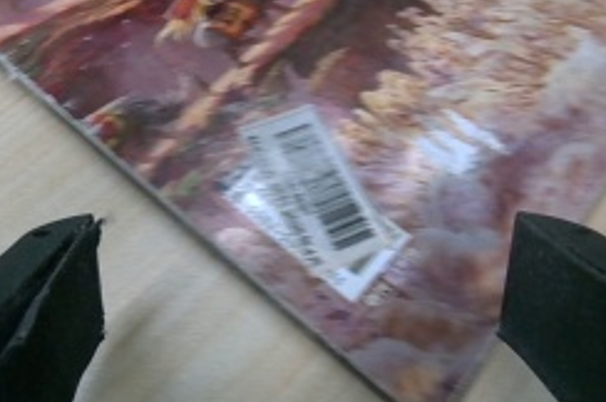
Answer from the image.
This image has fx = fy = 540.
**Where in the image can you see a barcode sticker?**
[319, 204]

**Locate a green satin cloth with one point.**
Not in frame

